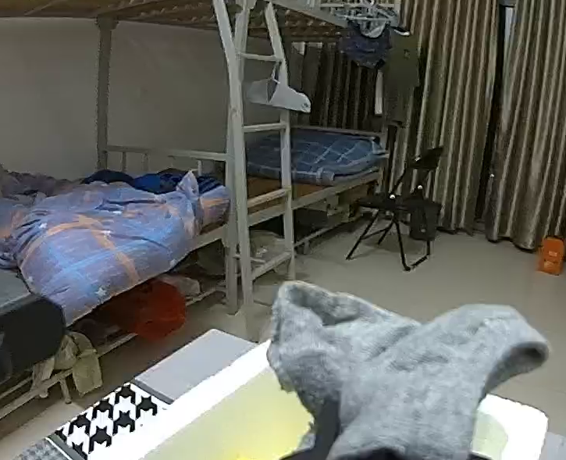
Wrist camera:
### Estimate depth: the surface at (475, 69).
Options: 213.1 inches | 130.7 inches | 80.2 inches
130.7 inches

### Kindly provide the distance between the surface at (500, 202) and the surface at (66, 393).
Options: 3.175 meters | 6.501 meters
3.175 meters

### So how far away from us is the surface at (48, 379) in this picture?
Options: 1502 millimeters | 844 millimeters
1502 millimeters

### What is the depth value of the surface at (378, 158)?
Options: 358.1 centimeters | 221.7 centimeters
358.1 centimeters

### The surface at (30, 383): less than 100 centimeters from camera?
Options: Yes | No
No

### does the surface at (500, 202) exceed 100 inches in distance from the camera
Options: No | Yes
Yes

